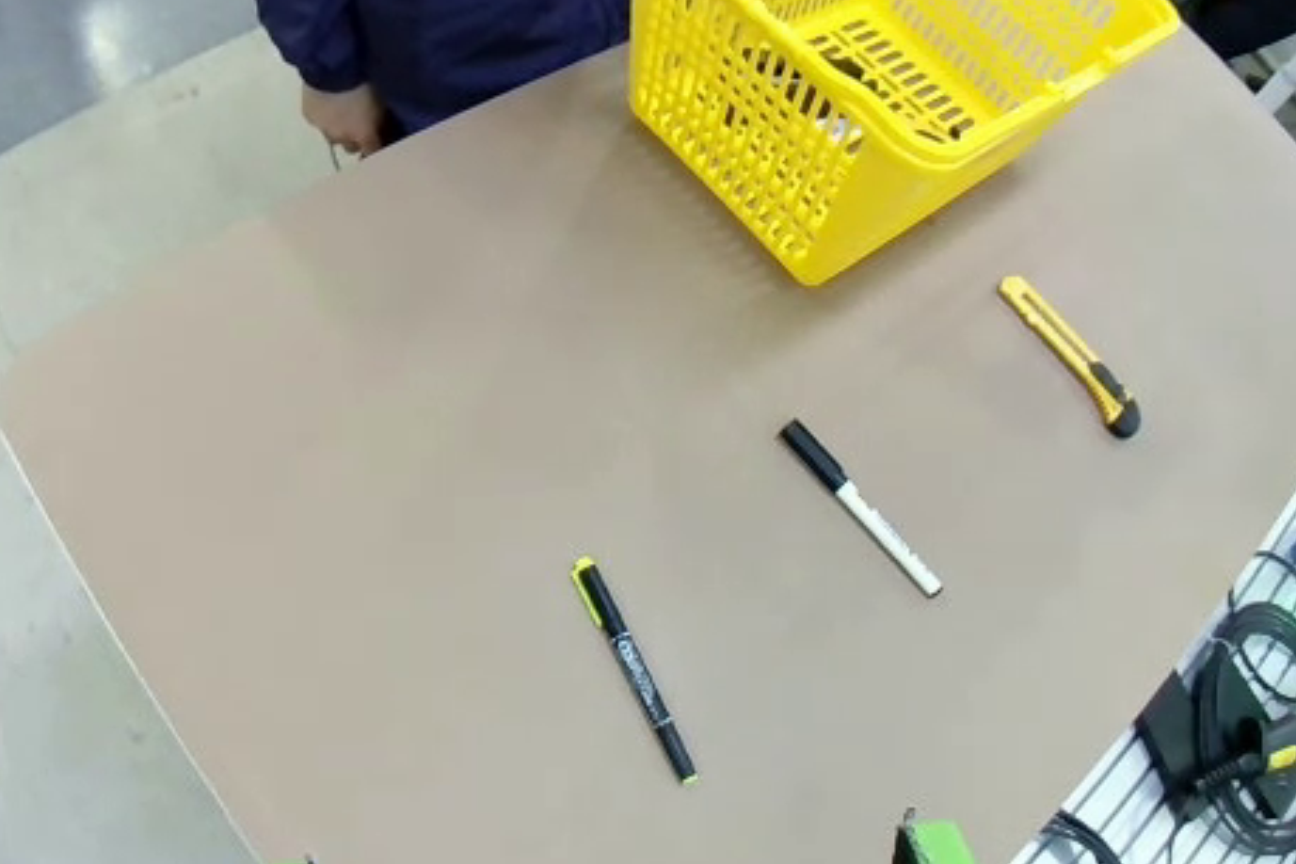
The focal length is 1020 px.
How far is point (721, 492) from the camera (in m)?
0.59
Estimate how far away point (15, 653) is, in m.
1.34
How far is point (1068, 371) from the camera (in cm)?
66.2
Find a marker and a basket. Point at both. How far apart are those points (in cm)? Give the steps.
Marker: pixel (862, 509), depth ~ 59.3 cm
Basket: pixel (899, 24), depth ~ 73.8 cm
Offset in the image plane ~ 42.8 cm
Depth offset = 73.8 - 59.3 = 14.5 cm
Total distance = sqrt(offset in the image plane**2 + depth offset**2) = sqrt(42.8**2 + 14.5**2) = 45.2 cm
